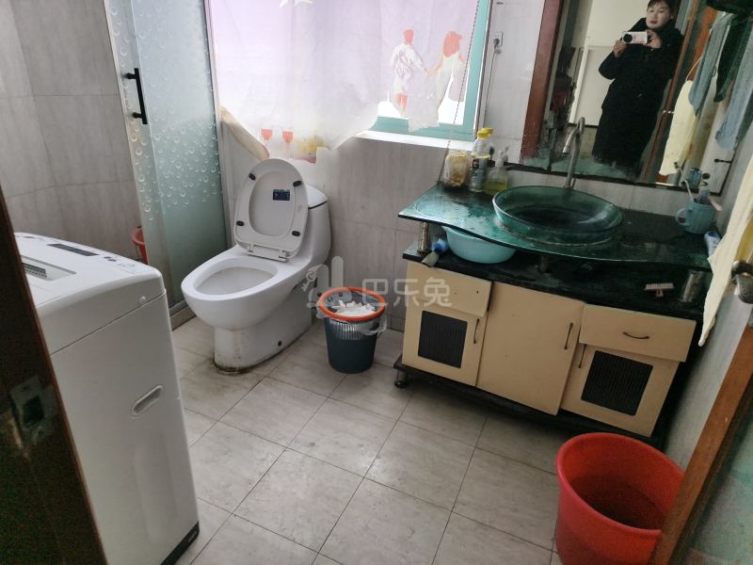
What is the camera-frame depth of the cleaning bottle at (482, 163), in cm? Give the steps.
Edges: (488, 127), (472, 191)
Real size across the line of sight ≈ 25.9 cm
Size in the image = sqrt((488 - 472)^2 + (191 - 127)^2) = 66 px
Focal length ≈ 500 px
Depth = focal length * real size / size in the image = 500 * 25.9 / 66 = 196.2 cm
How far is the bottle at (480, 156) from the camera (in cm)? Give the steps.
Edges: (487, 127), (472, 191)
Real size across the line of sight ≈ 26.0 cm
Size in the image = sqrt((487 - 472)^2 + (191 - 127)^2) = 66 px
Depth = focal length * real size / size in the image = 500 * 26.0 / 66 = 197.0 cm
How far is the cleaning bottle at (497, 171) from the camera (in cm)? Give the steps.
Edges: (505, 149), (492, 195)
Real size across the line of sight ≈ 18.8 cm
Size in the image = sqrt((505 - 492)^2 + (195 - 149)^2) = 48 px
Depth = focal length * real size / size in the image = 500 * 18.8 / 48 = 195.8 cm
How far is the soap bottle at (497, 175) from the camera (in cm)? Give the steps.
Edges: (505, 149), (492, 195)
Real size across the line of sight ≈ 18.8 cm
Size in the image = sqrt((505 - 492)^2 + (195 - 149)^2) = 48 px
Depth = focal length * real size / size in the image = 500 * 18.8 / 48 = 195.8 cm
